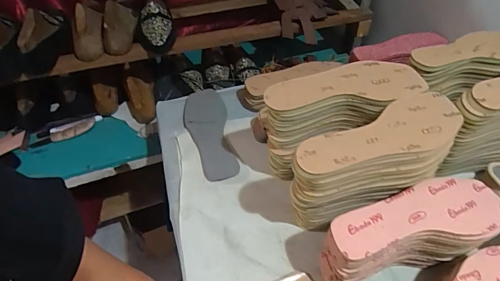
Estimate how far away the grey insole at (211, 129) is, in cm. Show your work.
Opposite edges: (199, 91), (219, 181)
True size ≈ 18.5 cm
Apparent size = √((219 − 199)² + (181 − 91)²) = 92 px
Focal length ≈ 330 px
Depth = focal length × true size / apparent size = 330 × 18.5 / 92 = 66.4 cm
